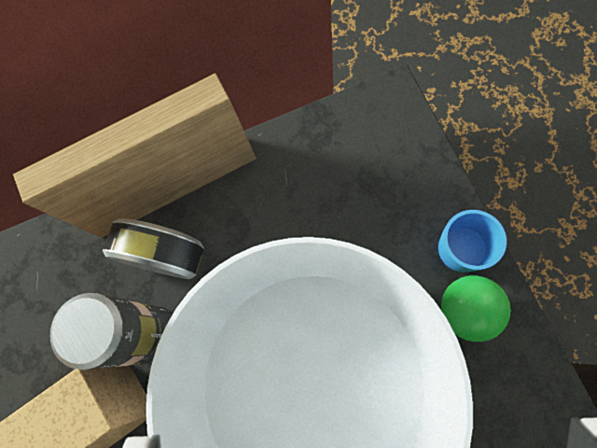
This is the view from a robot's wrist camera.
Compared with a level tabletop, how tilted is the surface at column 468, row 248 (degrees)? 0
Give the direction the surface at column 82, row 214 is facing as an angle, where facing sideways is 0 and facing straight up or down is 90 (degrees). 0
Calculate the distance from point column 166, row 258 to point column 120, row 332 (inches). 3.3
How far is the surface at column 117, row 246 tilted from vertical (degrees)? 68
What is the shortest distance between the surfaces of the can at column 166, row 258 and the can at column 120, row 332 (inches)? 1.2
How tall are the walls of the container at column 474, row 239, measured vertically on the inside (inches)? 1.5
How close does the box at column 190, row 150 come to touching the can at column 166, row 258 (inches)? 0.6
